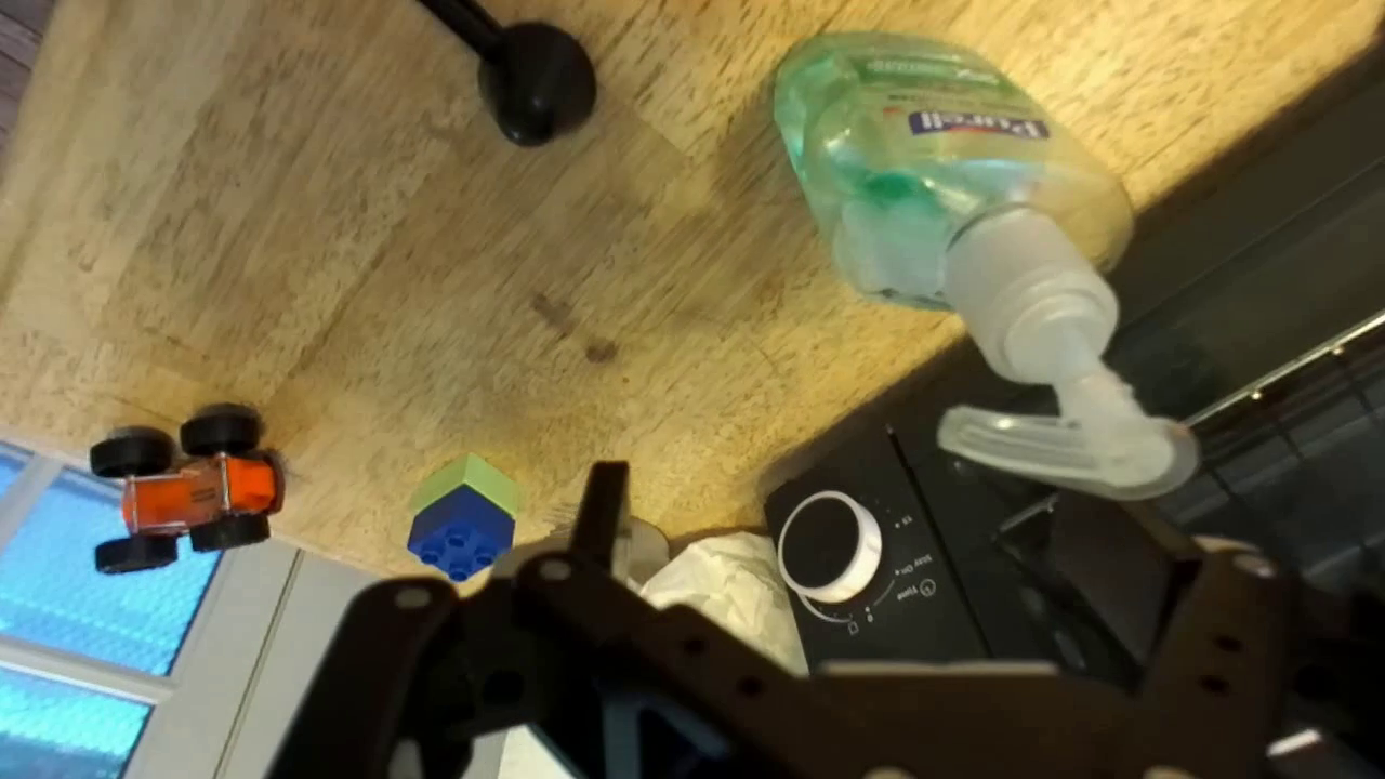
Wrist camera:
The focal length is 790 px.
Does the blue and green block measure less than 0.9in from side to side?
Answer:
No
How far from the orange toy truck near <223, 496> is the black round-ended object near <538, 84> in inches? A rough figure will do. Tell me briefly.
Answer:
That's roughly 9in.
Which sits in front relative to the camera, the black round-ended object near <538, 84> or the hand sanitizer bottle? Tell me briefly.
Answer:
The hand sanitizer bottle, it seems.
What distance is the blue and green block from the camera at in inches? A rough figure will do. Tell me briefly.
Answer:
Depth: 14in.
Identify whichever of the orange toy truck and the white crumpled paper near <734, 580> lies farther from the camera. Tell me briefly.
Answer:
Farther: the white crumpled paper
